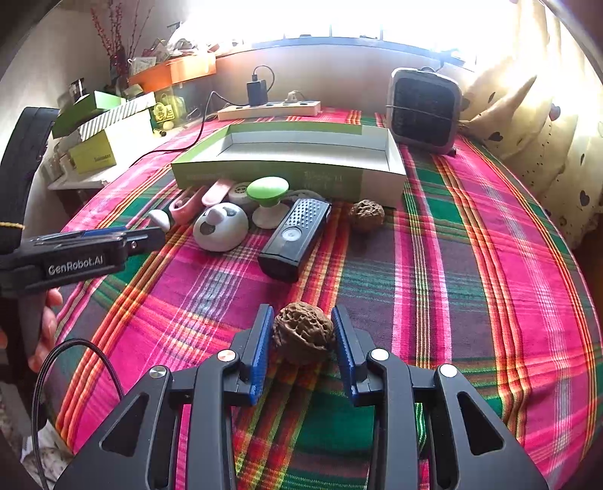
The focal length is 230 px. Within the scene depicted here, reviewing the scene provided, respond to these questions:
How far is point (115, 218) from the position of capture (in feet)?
0.73

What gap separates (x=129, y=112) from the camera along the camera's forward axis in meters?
0.36

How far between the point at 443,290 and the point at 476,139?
55.5cm

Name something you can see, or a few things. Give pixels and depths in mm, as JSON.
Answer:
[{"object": "walnut", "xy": [303, 334], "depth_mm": 97}, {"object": "remote", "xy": [296, 237], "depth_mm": 143}]

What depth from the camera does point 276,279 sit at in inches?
5.86

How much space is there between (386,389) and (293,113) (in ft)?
1.77

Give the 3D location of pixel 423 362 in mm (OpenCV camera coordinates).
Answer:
(68, 60, 104)

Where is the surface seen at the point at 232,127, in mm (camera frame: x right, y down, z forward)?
(-104, -194, 312)

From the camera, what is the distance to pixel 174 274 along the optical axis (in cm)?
15.5

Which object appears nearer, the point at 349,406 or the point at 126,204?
the point at 349,406

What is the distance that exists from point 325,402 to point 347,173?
0.17 meters

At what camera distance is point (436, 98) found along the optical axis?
237mm

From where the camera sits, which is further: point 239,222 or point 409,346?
point 239,222

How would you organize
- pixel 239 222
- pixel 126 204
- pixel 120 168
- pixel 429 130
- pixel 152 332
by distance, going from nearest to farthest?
pixel 152 332 → pixel 239 222 → pixel 126 204 → pixel 429 130 → pixel 120 168

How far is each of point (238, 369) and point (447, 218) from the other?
211mm

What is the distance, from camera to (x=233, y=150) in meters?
0.31

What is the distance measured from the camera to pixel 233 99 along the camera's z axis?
0.61 meters

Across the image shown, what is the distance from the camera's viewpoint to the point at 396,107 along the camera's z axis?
0.28 m
